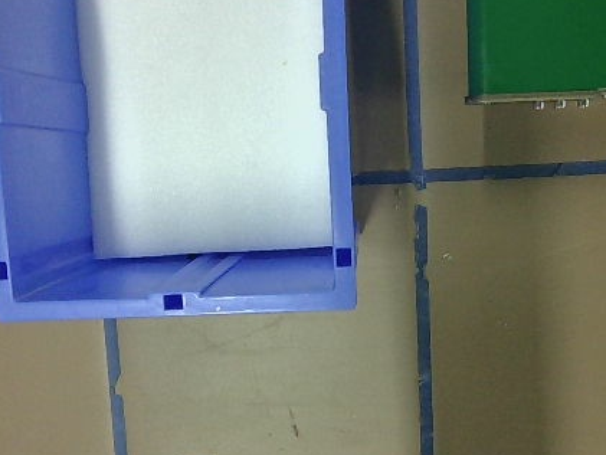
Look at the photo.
> Can you tell how far point (x=603, y=187) is from the camera? Answer in meters.
Approximately 0.475m.
> Report the depth value at the bin at (x=33, y=102). Answer in meters.
Approximately 0.412m.
> Find the depth of point (x=331, y=53). Answer in meters.
Approximately 0.352m.
> Taking point (x=59, y=295) as the reference, how far behind it is point (x=464, y=321) in depth? Answer in meters.
Approximately 0.105m.
